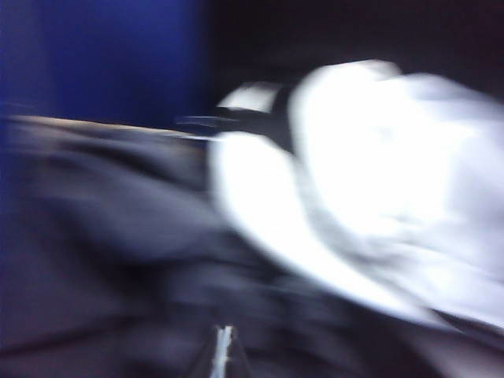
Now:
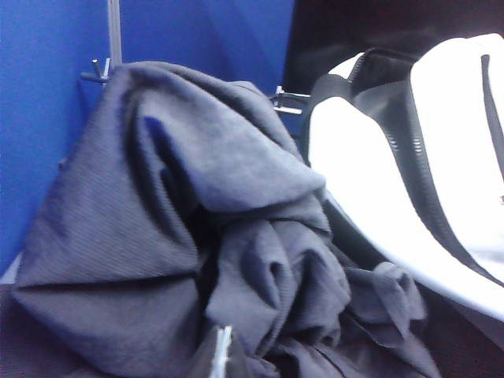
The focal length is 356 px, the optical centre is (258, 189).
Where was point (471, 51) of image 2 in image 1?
[376, 84]
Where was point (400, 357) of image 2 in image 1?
[324, 358]
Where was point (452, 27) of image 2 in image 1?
[365, 56]
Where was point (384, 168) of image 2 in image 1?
[300, 203]
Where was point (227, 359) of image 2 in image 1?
on the gripper
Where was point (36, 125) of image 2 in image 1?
out of view
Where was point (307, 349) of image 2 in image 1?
hidden
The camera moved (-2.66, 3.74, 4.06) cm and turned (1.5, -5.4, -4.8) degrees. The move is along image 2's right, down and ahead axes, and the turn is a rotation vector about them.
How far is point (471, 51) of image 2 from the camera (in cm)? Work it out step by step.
In image 1: (376, 84)
Lens distortion: small
With the camera's turn undone = (376, 84) rotated by (-1.5, 5.4, 4.8) degrees = (422, 102)
Parallax in y = 102 − 51 = 51 px
Pixels from centre = 102 − 189 = -87 px
Depth = (focal length × move down − pixels from centre × move ahead) ÷ parallax = (356 × 3.74 − (-87) × 4.06) ÷ 51 = (1331.44 − (-353.22)) ÷ 51 = 1684.66 ÷ 51 = 33.0 cm
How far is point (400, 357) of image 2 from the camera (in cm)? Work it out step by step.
In image 1: (324, 358)
Lens distortion: small
With the camera's turn undone = (324, 358) rotated by (-1.5, 5.4, 4.8) degrees = (345, 380)
Parallax in x = 345 − 400 = -55 px
Pixels from centre = 345 − 258 = 87 px
Depth = (focal length × move right − pixels from centre × move ahead) ÷ parallax = (356 × (-2.66) − 87 × 4.06) ÷ (-55) = (-946.96 − 353.22) ÷ (-55) = -1300.18 ÷ (-55) = 23.6 cm
